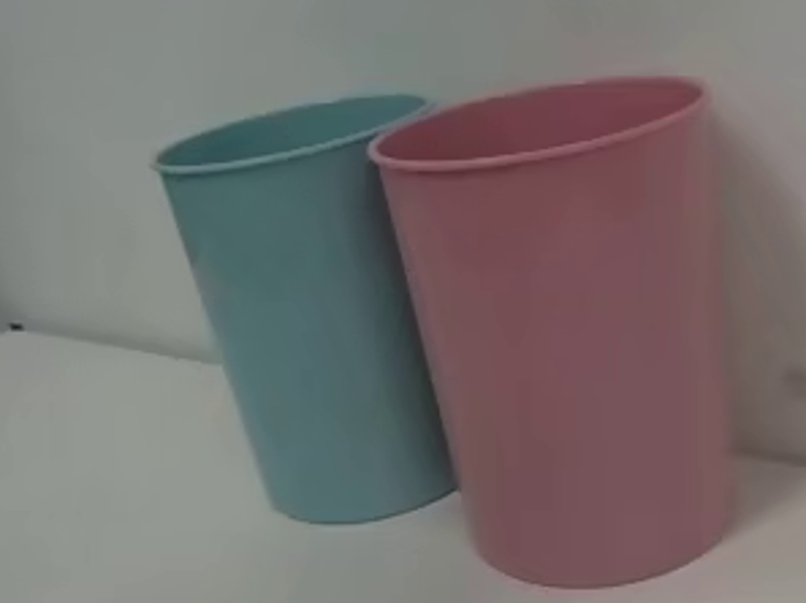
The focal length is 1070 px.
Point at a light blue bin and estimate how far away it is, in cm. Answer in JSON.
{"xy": [294, 256], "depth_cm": 55.8}
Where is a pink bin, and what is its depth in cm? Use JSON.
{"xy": [565, 291], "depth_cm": 46.2}
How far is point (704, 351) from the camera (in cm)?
50.6
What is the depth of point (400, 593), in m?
0.563
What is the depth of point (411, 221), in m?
0.486
